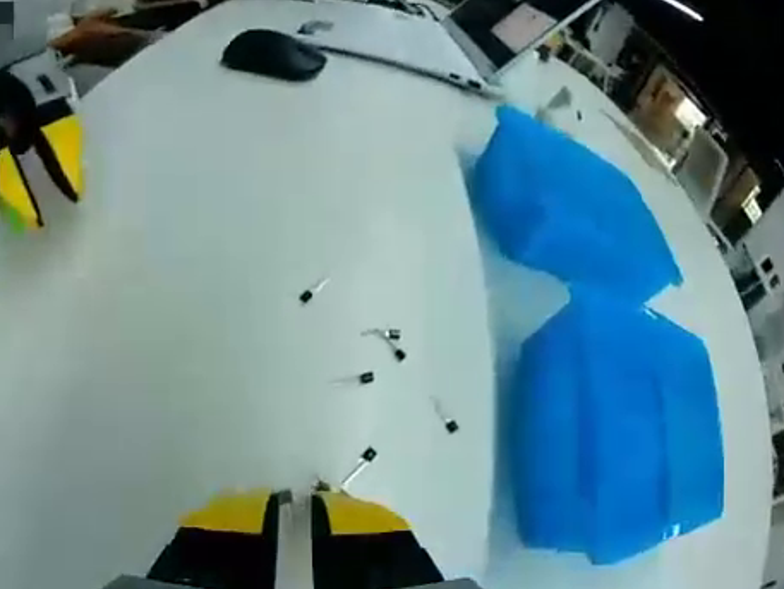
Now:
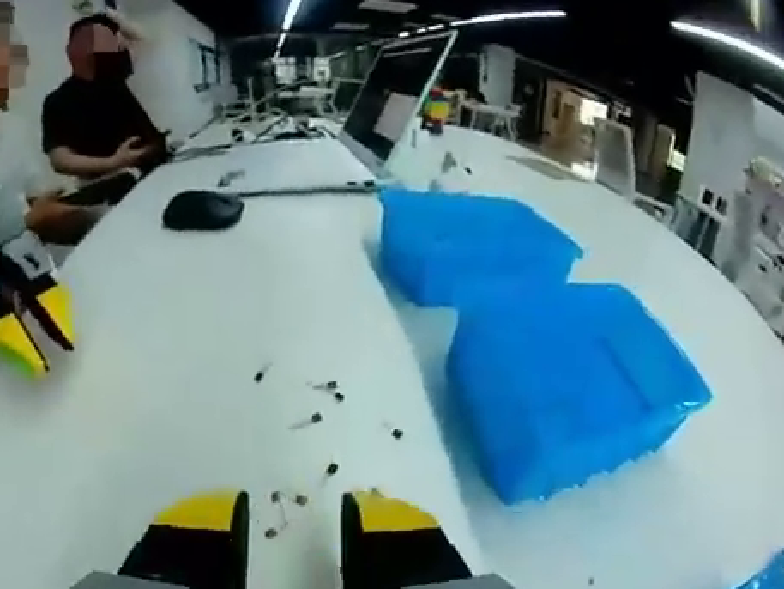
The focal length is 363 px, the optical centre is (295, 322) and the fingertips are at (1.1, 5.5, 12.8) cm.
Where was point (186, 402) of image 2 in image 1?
[205, 310]
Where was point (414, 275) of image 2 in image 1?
[513, 221]
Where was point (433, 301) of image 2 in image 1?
[533, 262]
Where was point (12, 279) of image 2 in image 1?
[17, 105]
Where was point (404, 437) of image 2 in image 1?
[458, 432]
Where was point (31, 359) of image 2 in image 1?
[23, 210]
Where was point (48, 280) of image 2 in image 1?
[62, 108]
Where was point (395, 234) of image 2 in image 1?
[501, 160]
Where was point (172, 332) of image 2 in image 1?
[206, 202]
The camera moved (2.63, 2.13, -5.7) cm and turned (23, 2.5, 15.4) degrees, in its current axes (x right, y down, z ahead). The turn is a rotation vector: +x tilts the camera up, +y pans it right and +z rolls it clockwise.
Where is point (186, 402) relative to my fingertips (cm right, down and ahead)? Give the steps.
Same point in image 1: (205, 310)
Lens distortion: small
Without the rotation = (205, 310) rotated by (-23, -2.5, -15.4) degrees = (200, 491)
Parallax in y = 491 − 402 = 89 px
Pixels from centre = 491 − 322 = 169 px
Depth = (focal length × move down − pixels from centre × move ahead) ÷ parallax = (363 × 2.13 − 169 × (-5.7)) ÷ 89 = (773.19 − (-963.3)) ÷ 89 = 1736.49 ÷ 89 = 19.5 cm
Right of the camera ≈ -6.2 cm
Down from the camera ≈ 4.6 cm
Offset = (right, down, depth) − fingertips = (-6.2, 4.6, 19.5) − (1.1, 5.5, 12.8) = (-7.3, -0.9, 6.7) cm
Between the fingers? no
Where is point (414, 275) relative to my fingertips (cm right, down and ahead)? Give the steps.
Same point in image 1: (513, 221)
Lens distortion: too large to triangulate
Depth by eye ≈ 26.2 cm
Right of the camera ≈ 9.0 cm
Down from the camera ≈ -3.5 cm
Offset = (right, down, depth) − fingertips = (9.0, -3.5, 26.2) − (1.1, 5.5, 12.8) = (7.9, -9.0, 13.4) cm
Between the fingers? no
